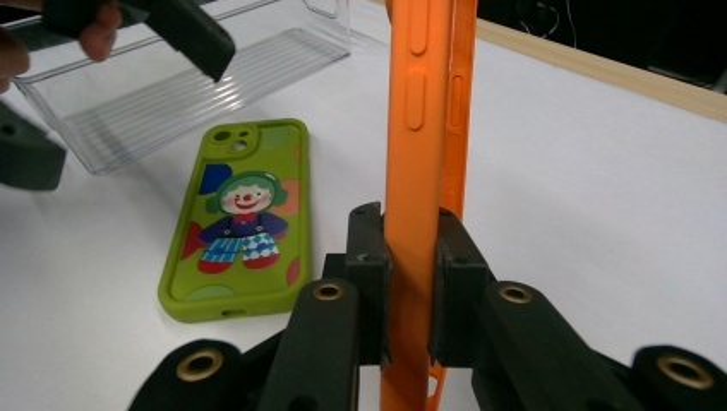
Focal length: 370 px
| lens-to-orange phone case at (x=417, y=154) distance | 75 millimetres |
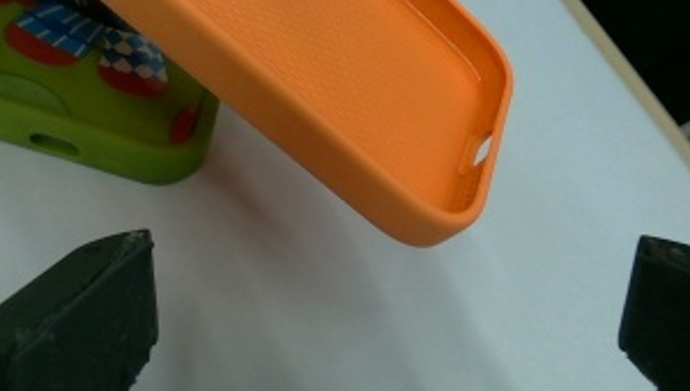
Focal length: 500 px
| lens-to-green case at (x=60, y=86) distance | 132 millimetres |
